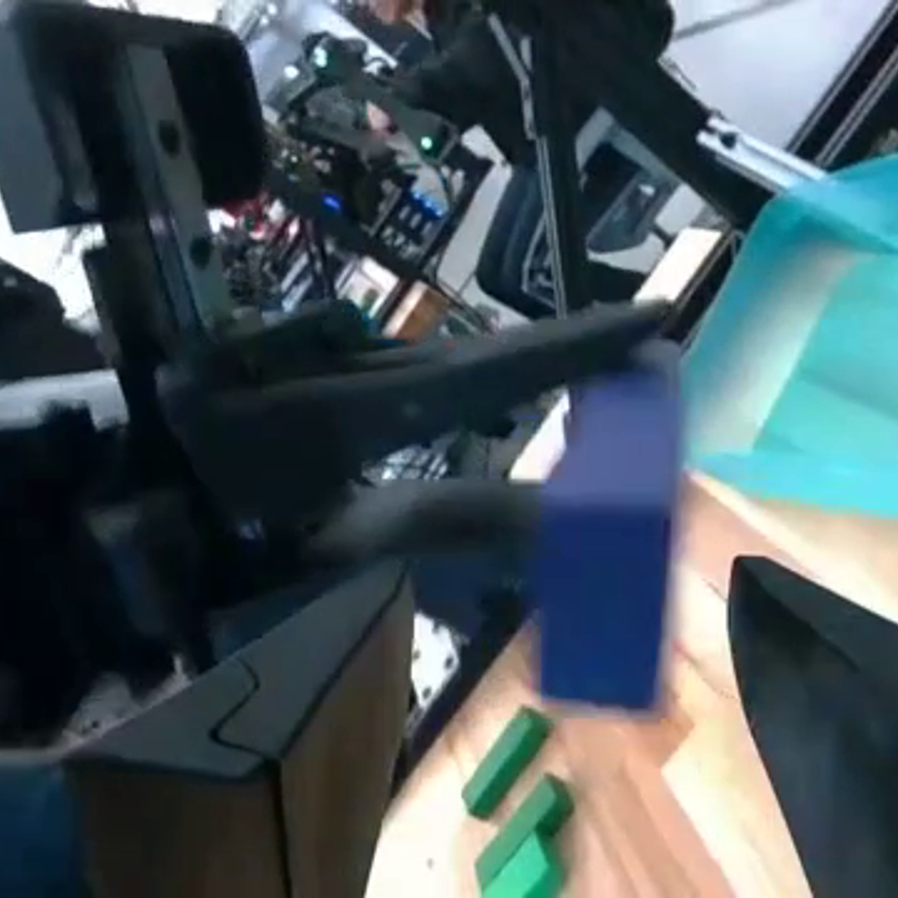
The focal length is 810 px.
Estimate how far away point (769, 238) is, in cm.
50.9
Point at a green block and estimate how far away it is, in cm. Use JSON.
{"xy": [515, 749], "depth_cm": 51.8}
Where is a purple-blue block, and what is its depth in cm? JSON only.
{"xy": [609, 495], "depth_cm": 8.8}
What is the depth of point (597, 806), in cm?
44.8
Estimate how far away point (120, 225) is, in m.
0.137
